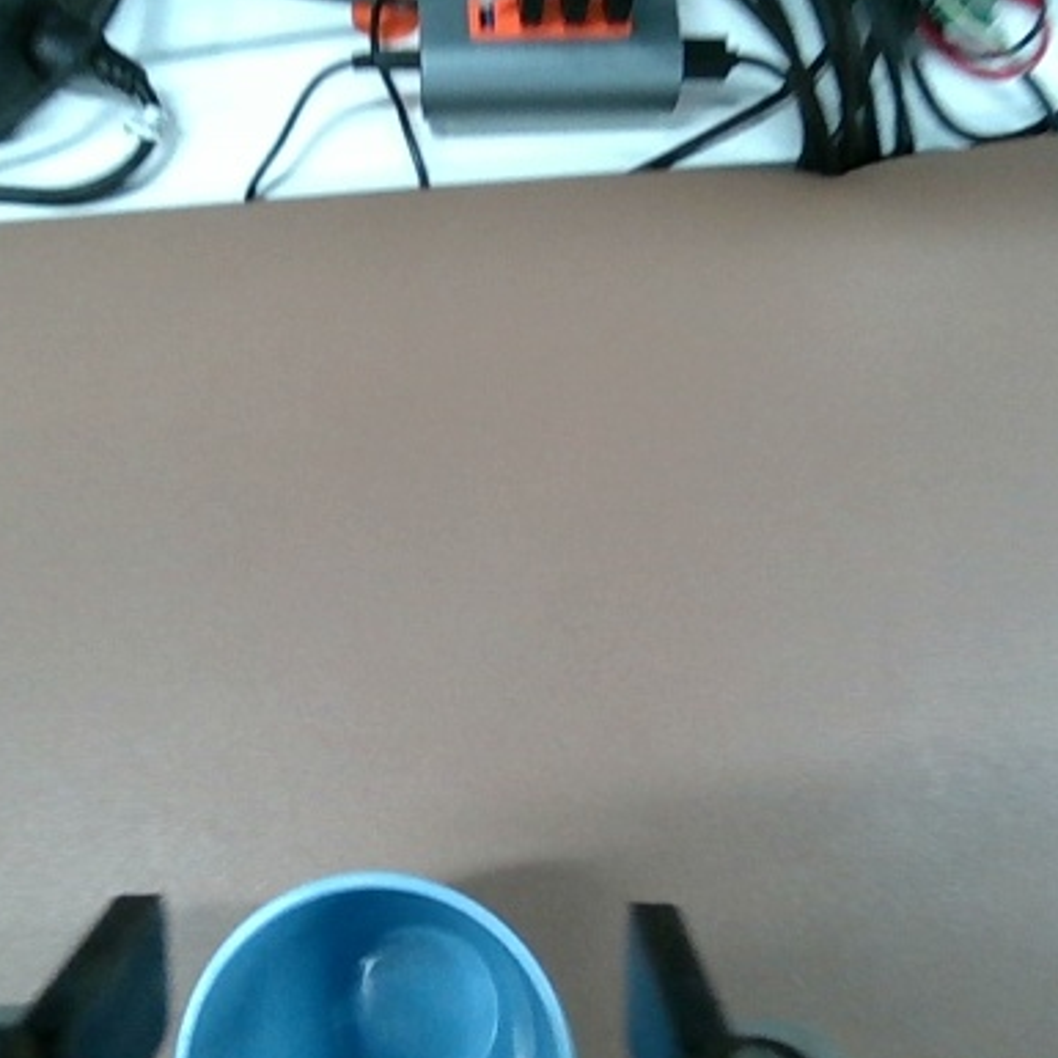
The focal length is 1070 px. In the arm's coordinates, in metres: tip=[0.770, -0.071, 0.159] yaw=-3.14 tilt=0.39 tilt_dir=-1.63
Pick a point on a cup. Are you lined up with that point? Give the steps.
Cup: at (377, 1051)
Spot straight below the gripper: (418, 950)
Offset right in the image: about -0.012 m
Offset up in the image: about -0.027 m
Image right, in the arm's axes = (cos(yaw), sin(yaw)) = (cos(-3.14), sin(-3.14)) = (-1.000, -0.002)
Image up, in the arm's axes = (-sin(yaw), cos(yaw)) = (0.002, -1.000)
Move = offset right * image right + offset up * image up = -0.012 * (-1.000, -0.002) + (-0.027) * (0.002, -1.000) = (0.012, 0.027) m
Target = tip + move = (0.770, -0.071) + (0.012, 0.027) = (0.782, -0.044) m
Length of the move = sqrt(0.012^2 + 0.027^2) = 0.030 m
Lined up (within 0.02 m)? 0.030 >= 0.02, so no
